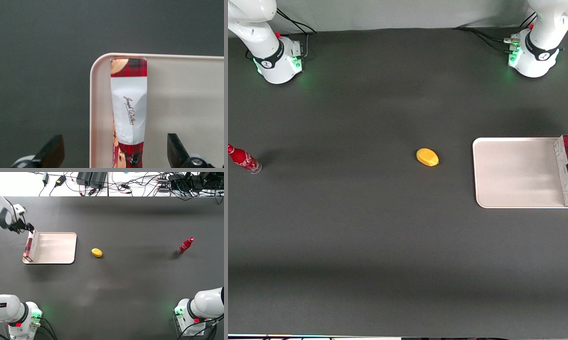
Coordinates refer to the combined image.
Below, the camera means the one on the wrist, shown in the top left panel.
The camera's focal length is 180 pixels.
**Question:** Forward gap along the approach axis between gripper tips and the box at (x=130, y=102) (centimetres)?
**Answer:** 3.0

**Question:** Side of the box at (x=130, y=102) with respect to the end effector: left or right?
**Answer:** right

